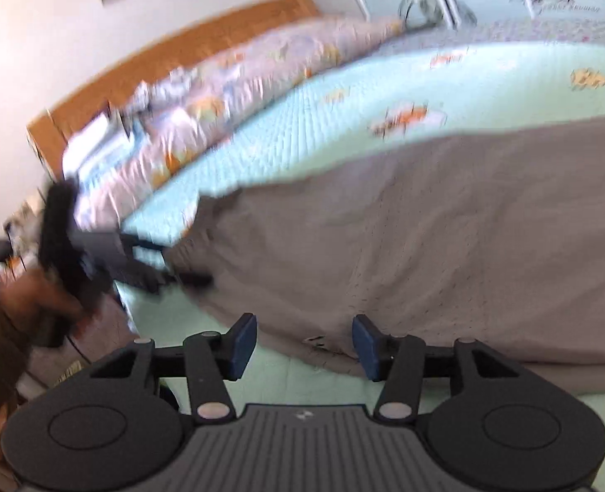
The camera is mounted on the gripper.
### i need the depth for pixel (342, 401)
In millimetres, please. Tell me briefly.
Roughly 154 mm.

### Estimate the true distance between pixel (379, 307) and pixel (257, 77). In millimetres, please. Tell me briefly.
approx 933 mm

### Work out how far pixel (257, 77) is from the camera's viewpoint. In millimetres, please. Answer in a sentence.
I'd say 890 mm.

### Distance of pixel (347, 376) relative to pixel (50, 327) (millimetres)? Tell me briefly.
281 mm

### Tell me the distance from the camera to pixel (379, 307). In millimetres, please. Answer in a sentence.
It's about 183 mm away.

